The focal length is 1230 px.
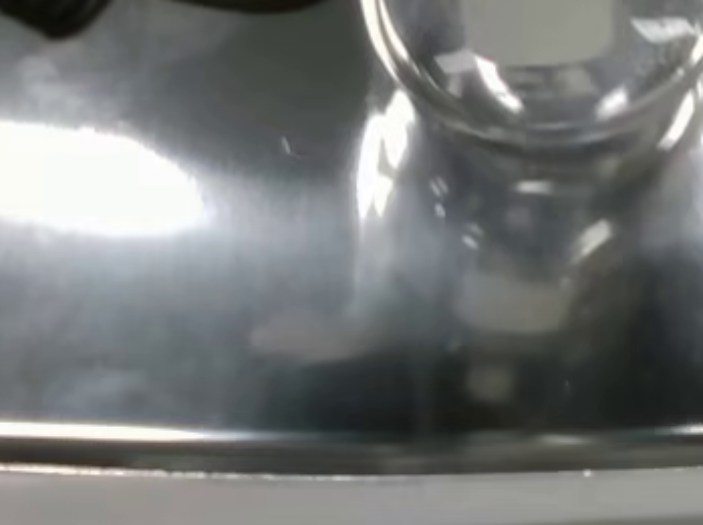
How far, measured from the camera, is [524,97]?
0.164 meters

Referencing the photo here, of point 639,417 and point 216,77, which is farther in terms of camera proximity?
point 216,77

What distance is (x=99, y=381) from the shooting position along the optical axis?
147mm

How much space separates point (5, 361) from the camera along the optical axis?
14.9 cm

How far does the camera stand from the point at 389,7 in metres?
0.172

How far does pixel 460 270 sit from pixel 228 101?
42 millimetres

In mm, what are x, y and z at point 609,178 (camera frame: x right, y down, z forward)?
(34, -11, 161)

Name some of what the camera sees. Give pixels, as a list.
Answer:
- mirror-bright metal pan (125, 274)
- clear glass beaker (556, 3)

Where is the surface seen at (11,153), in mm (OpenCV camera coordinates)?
(-46, -15, 167)

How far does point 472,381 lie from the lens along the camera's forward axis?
146 mm

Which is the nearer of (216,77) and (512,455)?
(512,455)

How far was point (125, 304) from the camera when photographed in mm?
154

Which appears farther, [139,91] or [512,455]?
[139,91]

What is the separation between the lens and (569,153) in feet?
0.533

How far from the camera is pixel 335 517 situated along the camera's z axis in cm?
15.0

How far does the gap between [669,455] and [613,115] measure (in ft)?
0.160

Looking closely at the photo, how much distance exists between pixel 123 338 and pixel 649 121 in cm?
7.4

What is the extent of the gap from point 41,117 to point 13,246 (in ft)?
0.070
